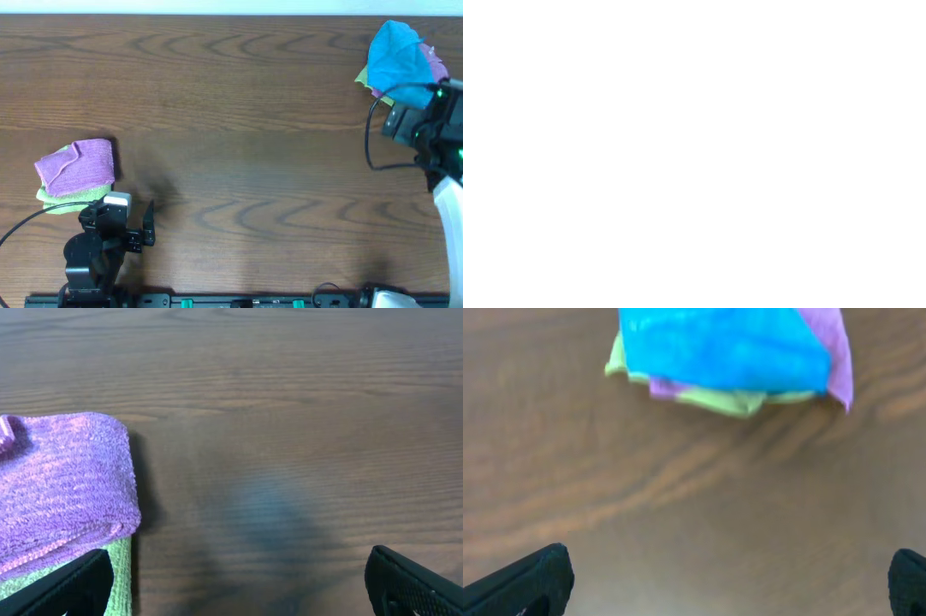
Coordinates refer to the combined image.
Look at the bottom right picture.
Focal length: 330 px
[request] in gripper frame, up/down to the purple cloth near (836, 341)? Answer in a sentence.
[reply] Viewed through the wrist-mounted camera, the purple cloth near (836, 341) is displaced vertically from the gripper's boresight by 39 millimetres up.
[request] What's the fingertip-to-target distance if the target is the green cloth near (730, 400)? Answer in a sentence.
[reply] From the end effector fingertips to the green cloth near (730, 400) it is 224 millimetres.
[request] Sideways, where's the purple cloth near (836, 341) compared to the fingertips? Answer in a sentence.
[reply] The left/right displacement of the purple cloth near (836, 341) relative to the tool tip is 97 millimetres right.
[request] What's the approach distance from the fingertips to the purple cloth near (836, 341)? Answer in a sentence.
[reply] The purple cloth near (836, 341) lies ahead of the gripper tips, along the gripper axis, by 239 millimetres.
